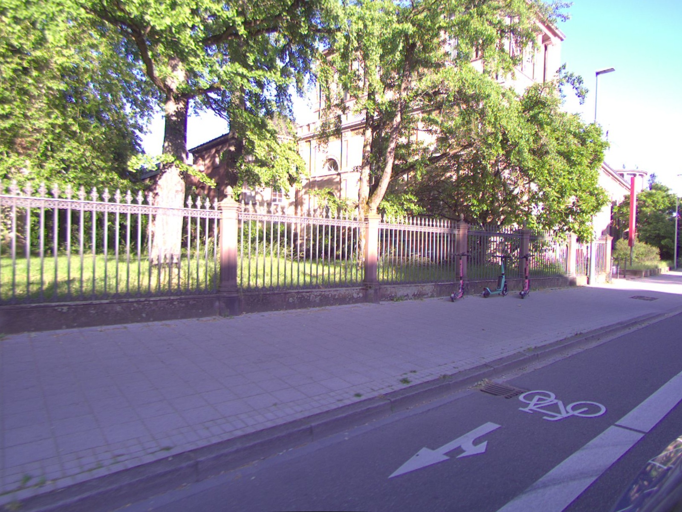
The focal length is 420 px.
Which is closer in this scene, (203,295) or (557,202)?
(203,295)

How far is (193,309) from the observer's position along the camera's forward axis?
7285 millimetres

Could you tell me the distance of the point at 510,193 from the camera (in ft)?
63.7

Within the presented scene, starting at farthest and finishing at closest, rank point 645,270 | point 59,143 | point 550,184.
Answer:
point 645,270
point 59,143
point 550,184

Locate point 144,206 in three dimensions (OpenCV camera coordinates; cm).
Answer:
(-322, -78, 678)

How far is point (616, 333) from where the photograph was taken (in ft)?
27.8

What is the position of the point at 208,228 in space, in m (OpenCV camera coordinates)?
(-2.42, -0.48, 7.60)

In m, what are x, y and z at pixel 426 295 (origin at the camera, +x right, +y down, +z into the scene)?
(2.26, 1.00, 11.35)

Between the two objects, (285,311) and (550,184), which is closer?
(285,311)

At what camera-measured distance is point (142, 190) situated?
6.72 meters

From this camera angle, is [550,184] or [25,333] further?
[550,184]

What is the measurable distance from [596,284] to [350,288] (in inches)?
494

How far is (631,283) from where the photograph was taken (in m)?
18.4

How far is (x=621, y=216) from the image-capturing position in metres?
53.6

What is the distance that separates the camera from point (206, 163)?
37.4 metres

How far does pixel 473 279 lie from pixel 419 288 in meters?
2.44

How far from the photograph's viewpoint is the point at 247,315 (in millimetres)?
7646

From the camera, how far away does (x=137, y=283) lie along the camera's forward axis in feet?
25.4

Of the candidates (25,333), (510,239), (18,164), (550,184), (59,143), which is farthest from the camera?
(59,143)

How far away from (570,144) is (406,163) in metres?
5.90

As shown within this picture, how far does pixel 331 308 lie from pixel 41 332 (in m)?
5.02

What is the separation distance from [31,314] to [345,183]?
25.9 m

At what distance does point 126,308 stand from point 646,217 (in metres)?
52.7
